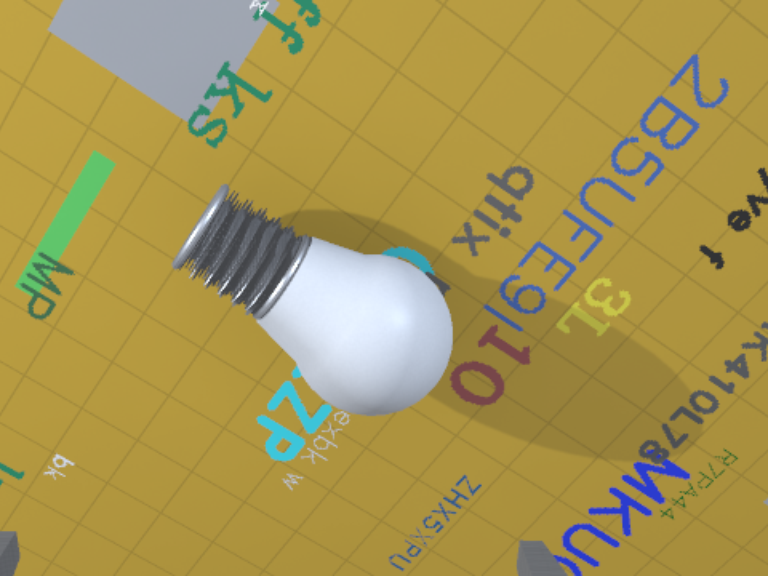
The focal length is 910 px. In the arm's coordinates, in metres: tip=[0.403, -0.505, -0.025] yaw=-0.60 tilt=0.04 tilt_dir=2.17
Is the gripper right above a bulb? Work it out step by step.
Bulb: pixel (328, 306)
Spot straight below the gripper: (302, 351)
Error right in the picture: about 0.007 m
Error up in the picture: about 0.013 m
Picture right, in the arm's axes = (cos(yaw), sin(yaw)) = (cos(-0.60), sin(-0.60)) = (0.825, -0.565)
Picture up, in the arm's axes = (-sin(yaw), cos(yaw)) = (0.565, 0.825)
Move = error right * picture right + error up * picture up = 0.007 * (0.825, -0.565) + 0.013 * (0.565, 0.825) = (0.013, 0.007) m
Goal = tip + move = (0.403, -0.505) + (0.013, 0.007) = (0.416, -0.498) m
Length of the move = sqrt(0.013^2 + 0.007^2) = 0.015 m
Lined up (within 0.02 m)? 0.015 < 0.02, so yes
